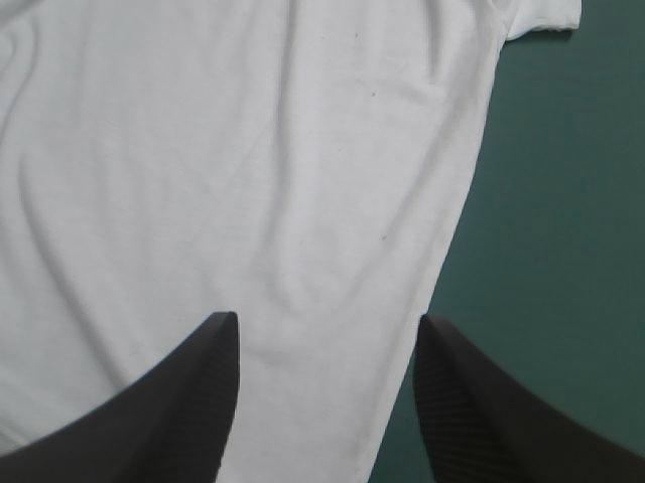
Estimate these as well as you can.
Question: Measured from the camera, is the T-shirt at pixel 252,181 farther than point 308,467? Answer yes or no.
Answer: Yes

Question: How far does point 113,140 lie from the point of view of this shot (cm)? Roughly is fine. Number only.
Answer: 34

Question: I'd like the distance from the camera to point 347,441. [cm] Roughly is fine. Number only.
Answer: 28

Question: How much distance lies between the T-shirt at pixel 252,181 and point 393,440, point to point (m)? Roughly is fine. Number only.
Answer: 0.18

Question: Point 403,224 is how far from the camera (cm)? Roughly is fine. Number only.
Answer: 32

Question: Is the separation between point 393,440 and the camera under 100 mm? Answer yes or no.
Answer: No

